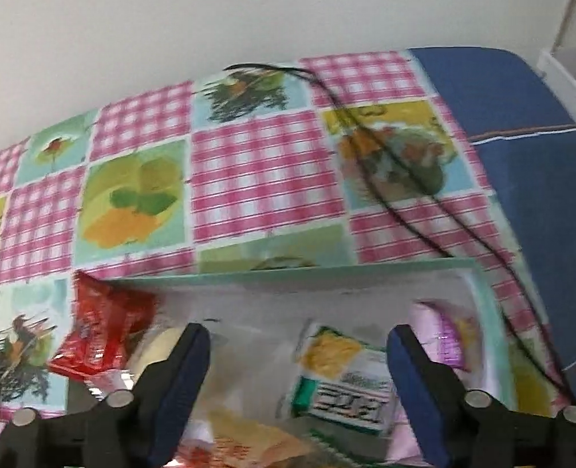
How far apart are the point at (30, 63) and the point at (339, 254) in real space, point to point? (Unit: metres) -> I'd say 0.416 m.
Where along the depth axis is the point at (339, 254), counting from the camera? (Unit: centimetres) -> 25.9 cm.
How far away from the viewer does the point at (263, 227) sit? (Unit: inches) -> 10.7 in.
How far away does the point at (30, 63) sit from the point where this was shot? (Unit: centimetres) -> Maybe 30.4 cm.
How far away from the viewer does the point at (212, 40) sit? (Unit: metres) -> I'd say 0.347 m.
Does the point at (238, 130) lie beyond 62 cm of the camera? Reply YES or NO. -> NO.
